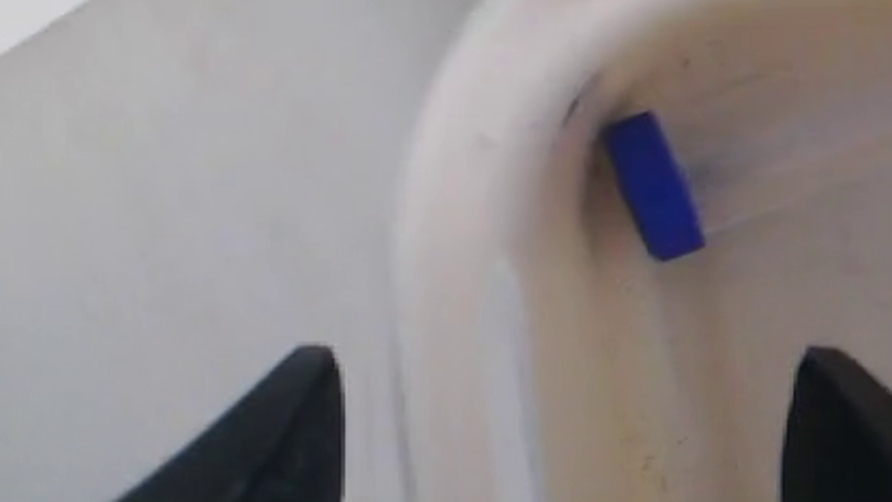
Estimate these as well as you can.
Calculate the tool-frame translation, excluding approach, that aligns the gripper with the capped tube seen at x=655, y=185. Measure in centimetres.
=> 2.0 cm right and 2.3 cm down
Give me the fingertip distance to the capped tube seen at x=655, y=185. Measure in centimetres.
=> 12.7 cm
